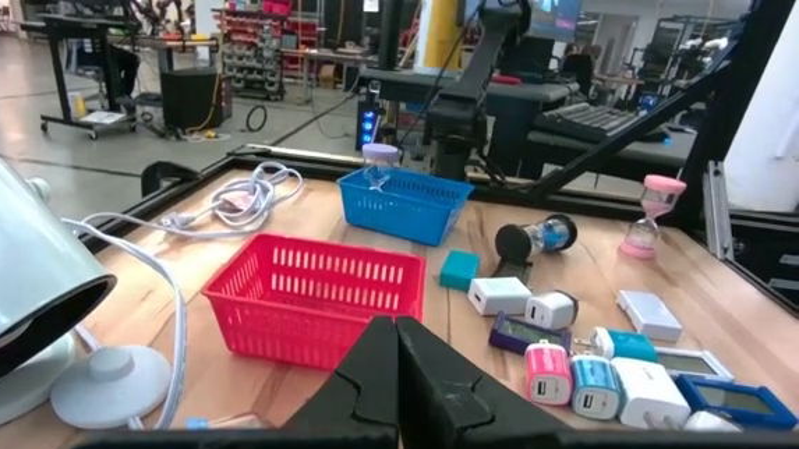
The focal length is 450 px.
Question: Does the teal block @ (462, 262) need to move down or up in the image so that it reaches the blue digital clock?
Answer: down

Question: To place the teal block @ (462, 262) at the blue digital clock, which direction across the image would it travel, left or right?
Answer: right

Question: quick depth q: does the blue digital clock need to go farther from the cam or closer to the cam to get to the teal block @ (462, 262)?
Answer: farther

